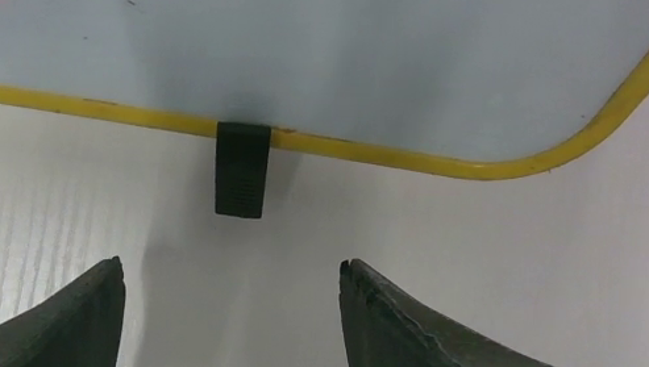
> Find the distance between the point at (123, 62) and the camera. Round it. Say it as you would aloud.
five inches
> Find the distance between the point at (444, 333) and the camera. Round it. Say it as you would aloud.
four inches
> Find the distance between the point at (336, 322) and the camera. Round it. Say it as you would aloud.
seven inches
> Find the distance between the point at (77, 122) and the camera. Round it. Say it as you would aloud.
six inches
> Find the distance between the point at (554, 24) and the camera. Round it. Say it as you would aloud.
five inches
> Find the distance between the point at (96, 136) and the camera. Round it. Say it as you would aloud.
six inches
